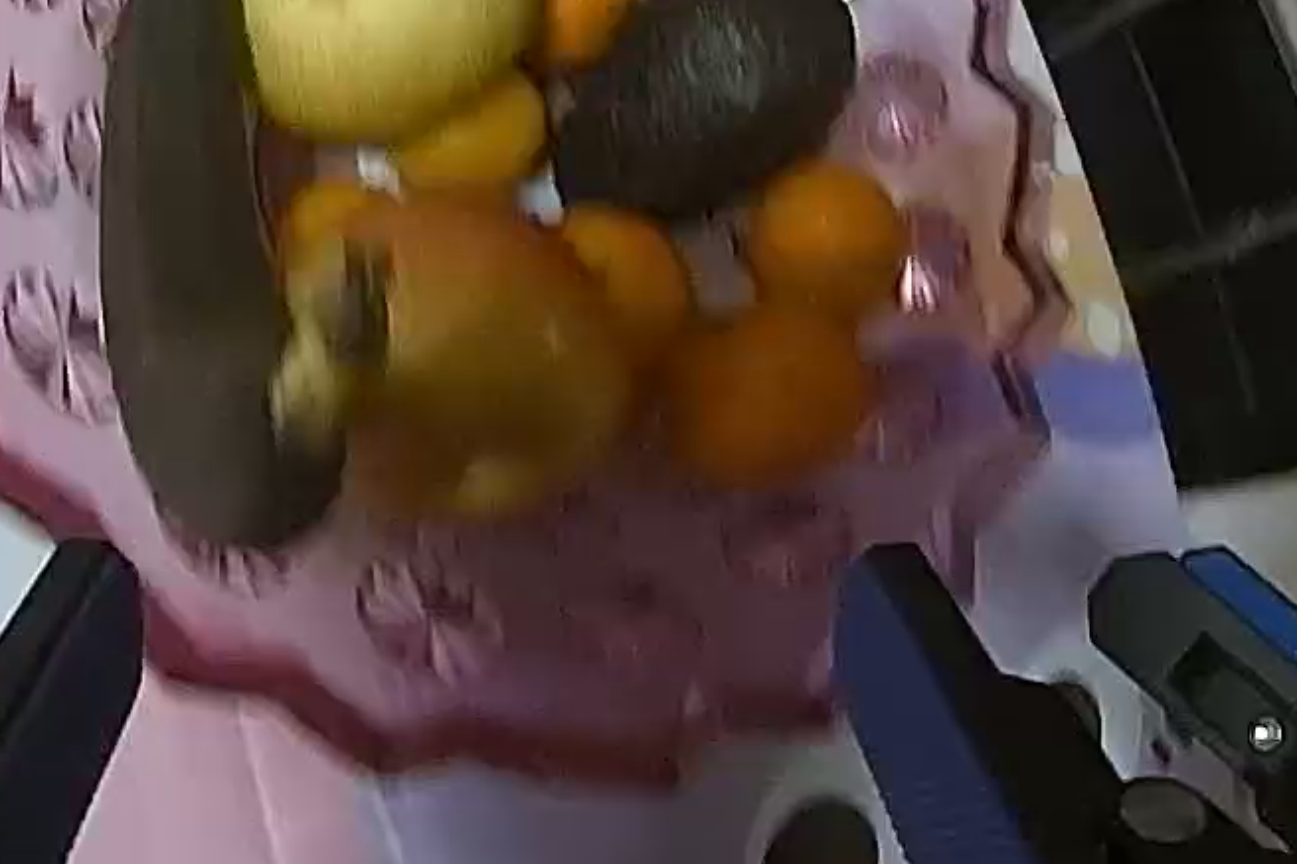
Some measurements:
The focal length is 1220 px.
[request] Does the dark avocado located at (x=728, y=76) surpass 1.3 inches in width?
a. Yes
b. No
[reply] a
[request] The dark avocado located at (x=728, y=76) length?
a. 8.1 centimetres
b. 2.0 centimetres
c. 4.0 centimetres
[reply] a
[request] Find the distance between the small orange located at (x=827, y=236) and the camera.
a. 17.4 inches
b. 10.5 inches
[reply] b
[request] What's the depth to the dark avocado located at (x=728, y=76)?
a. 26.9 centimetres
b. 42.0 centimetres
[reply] a
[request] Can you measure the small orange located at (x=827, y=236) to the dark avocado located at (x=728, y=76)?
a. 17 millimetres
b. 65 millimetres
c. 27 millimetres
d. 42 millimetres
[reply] d
